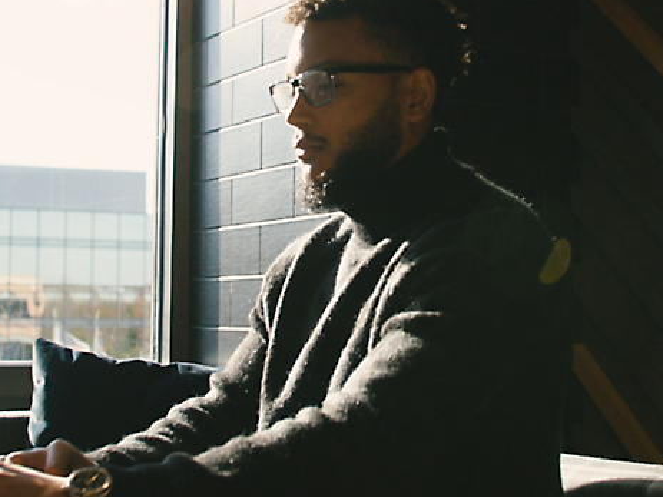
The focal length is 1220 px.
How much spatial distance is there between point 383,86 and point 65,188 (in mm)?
1976

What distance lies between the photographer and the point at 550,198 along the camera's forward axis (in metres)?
3.10

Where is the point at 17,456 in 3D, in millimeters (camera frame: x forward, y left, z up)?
(1414, 356, -235)

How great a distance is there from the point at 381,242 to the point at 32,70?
2068mm

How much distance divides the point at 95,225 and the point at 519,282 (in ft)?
7.56

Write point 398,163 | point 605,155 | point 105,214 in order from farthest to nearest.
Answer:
1. point 105,214
2. point 605,155
3. point 398,163

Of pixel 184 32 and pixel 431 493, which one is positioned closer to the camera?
pixel 431 493

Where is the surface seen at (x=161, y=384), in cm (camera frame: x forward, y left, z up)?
(252, 35, -28)

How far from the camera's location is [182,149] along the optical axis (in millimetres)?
3664

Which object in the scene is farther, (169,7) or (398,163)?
(169,7)

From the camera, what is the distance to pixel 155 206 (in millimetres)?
3704

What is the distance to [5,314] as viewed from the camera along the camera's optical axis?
3.48 metres

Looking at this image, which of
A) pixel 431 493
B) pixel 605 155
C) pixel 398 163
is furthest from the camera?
pixel 605 155

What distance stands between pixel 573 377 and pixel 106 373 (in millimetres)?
1218

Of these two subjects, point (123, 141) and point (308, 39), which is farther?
point (123, 141)

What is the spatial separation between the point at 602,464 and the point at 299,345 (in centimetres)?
49

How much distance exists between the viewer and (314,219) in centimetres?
301

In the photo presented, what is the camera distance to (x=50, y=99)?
3.56 meters

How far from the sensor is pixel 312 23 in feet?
6.09

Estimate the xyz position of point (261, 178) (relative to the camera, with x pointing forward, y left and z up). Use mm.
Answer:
(3242, 186, 188)

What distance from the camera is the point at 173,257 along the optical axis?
143 inches

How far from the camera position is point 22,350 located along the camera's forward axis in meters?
3.48

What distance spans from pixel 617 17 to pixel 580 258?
0.63 metres
